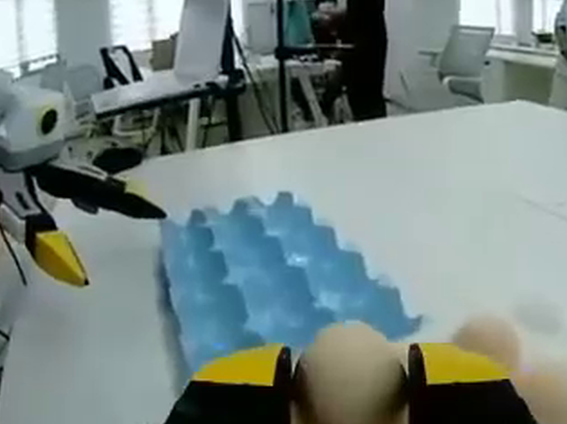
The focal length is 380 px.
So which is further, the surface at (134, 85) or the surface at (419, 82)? surface at (419, 82)
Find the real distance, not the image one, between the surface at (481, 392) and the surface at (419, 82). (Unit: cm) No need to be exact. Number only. 255
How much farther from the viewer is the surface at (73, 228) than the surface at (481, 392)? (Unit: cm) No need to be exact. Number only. 37
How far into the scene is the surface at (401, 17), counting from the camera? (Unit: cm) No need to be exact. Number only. 374
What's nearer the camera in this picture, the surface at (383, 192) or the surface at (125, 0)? surface at (383, 192)
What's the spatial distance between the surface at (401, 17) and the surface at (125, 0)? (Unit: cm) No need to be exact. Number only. 317
